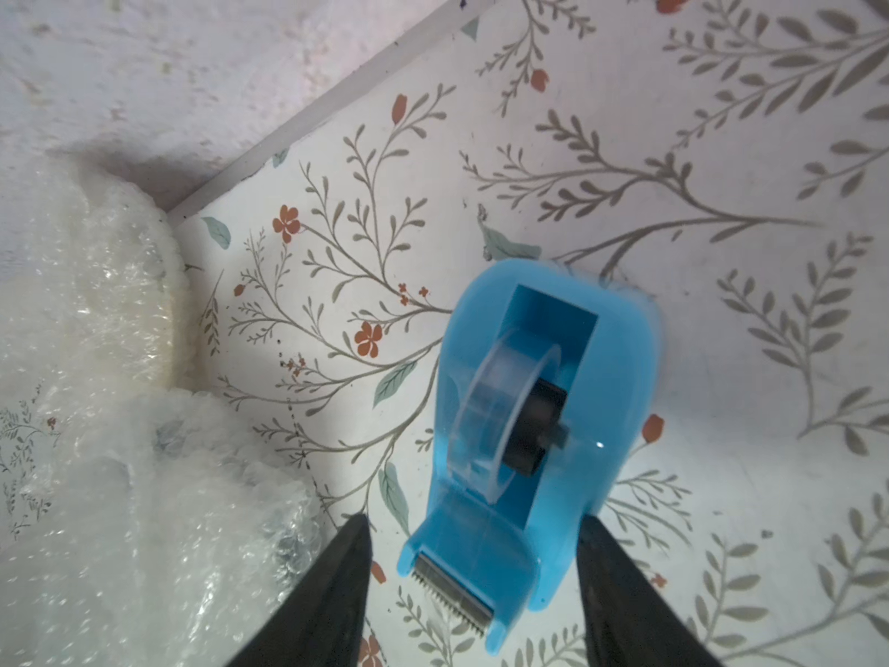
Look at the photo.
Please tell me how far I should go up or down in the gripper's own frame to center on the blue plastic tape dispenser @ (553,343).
In the gripper frame, the vertical correction needed to align with the blue plastic tape dispenser @ (553,343) is 0.041 m up.
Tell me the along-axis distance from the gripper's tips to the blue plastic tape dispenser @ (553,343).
The forward offset of the blue plastic tape dispenser @ (553,343) from the gripper's fingertips along the gripper's pointing direction is 0.022 m.
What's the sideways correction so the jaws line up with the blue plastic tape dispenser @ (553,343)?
I need to move sideways to line up with the blue plastic tape dispenser @ (553,343), and the move is 0.020 m to the right.
